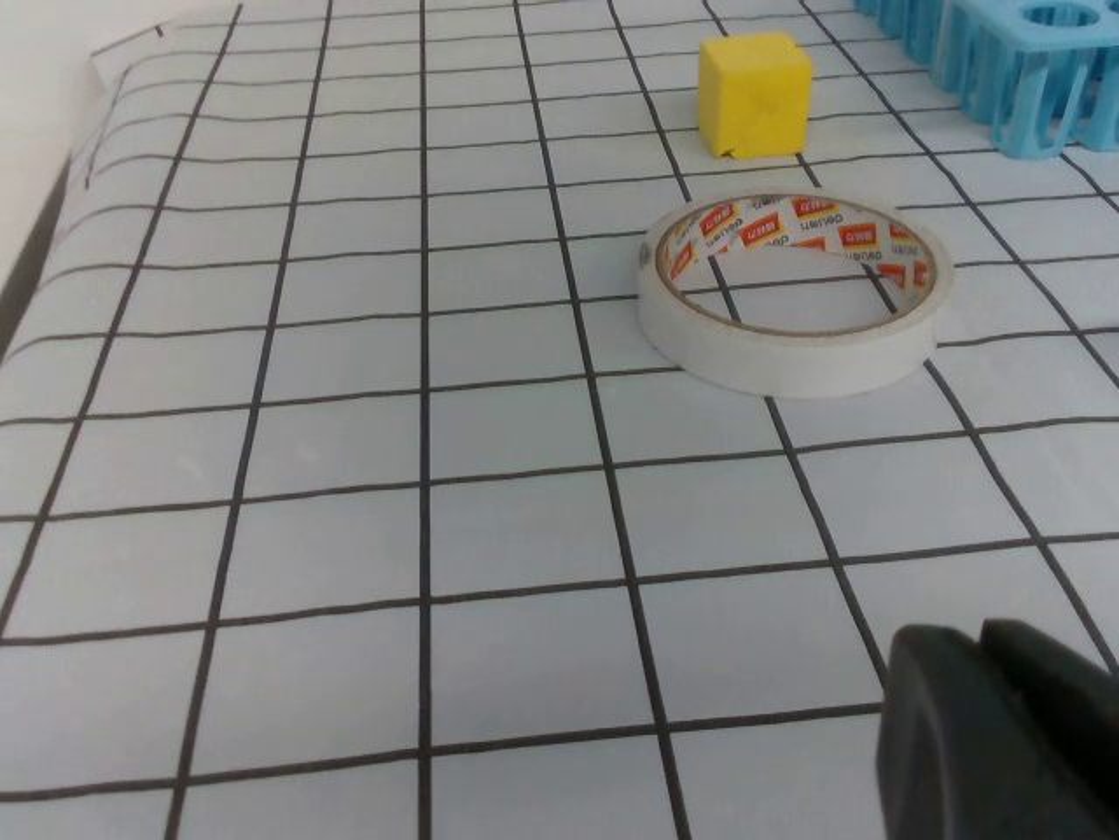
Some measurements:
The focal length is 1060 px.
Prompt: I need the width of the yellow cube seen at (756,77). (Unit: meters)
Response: 0.046 m

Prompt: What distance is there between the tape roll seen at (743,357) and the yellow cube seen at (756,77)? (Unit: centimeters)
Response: 15.8 cm

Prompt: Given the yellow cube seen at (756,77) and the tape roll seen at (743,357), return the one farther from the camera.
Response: The yellow cube

